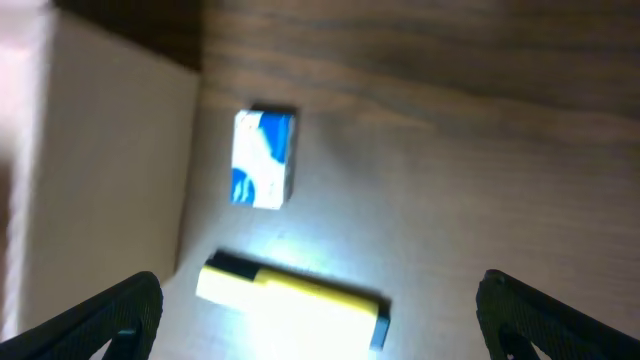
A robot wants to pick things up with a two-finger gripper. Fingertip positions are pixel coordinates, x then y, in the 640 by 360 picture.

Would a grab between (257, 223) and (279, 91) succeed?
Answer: Yes

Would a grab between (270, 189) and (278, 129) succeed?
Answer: No

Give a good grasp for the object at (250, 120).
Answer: [[258, 229], [275, 84]]

